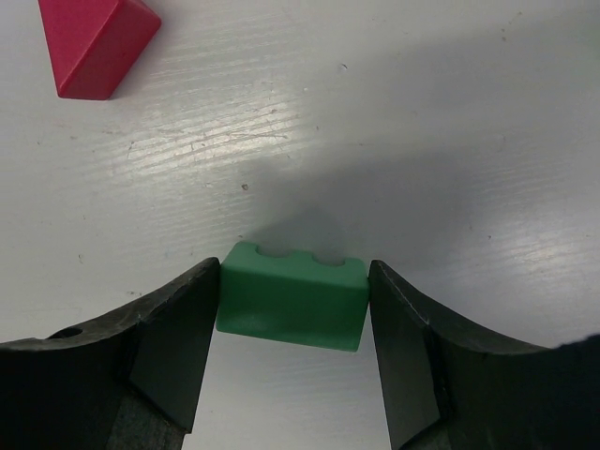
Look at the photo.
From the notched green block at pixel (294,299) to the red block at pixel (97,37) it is 114 mm.
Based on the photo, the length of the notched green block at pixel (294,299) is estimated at 57 mm.
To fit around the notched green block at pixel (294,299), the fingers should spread 39 mm.
